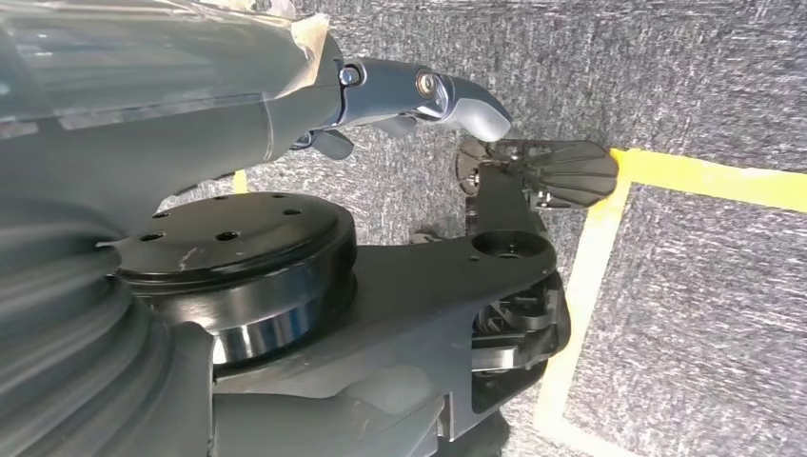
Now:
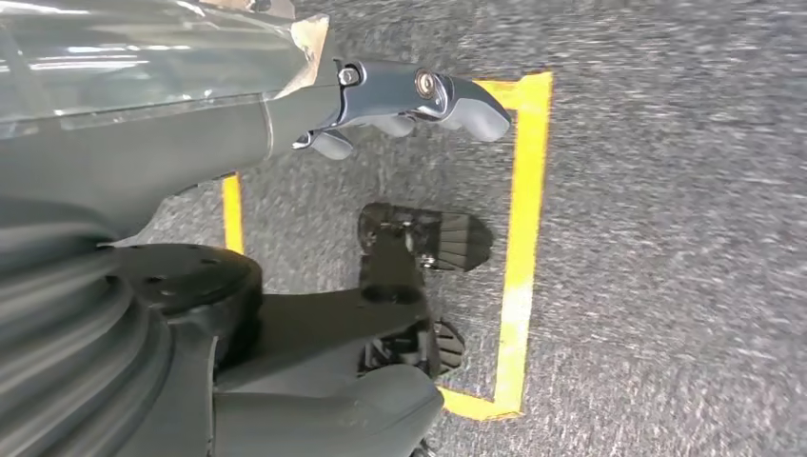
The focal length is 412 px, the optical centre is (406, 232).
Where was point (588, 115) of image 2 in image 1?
out of view
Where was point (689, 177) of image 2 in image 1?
out of view
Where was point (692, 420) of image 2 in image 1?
out of view
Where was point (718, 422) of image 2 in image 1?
out of view
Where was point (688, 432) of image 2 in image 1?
out of view
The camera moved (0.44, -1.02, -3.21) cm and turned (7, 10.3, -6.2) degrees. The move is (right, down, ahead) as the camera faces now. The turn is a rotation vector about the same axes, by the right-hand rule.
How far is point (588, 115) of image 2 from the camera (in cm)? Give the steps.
In image 1: out of view, so can't triangulate
Depth by eye ≈ 37.4 cm
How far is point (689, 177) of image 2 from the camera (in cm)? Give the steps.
In image 1: out of view, so can't triangulate
Depth by eye ≈ 36.1 cm
